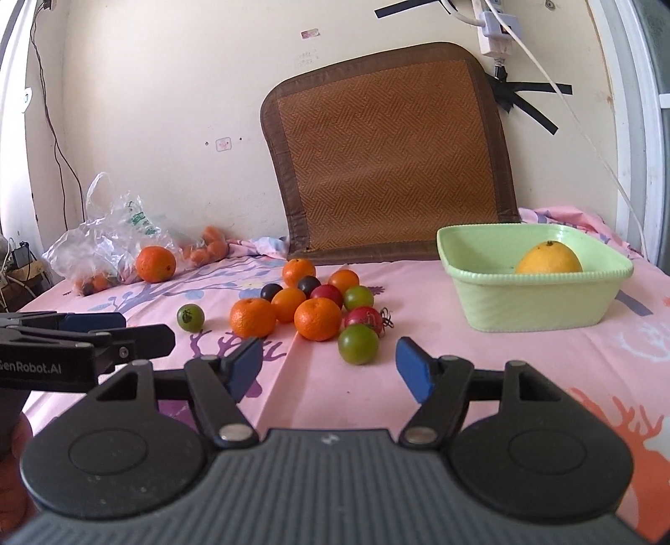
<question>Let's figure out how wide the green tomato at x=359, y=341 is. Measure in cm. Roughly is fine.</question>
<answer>3 centimeters</answer>
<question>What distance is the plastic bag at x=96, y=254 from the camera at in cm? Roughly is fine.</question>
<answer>49 centimeters</answer>
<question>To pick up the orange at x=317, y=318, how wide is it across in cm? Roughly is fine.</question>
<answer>4 centimeters</answer>
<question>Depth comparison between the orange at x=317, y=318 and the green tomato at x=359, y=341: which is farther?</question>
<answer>The orange</answer>
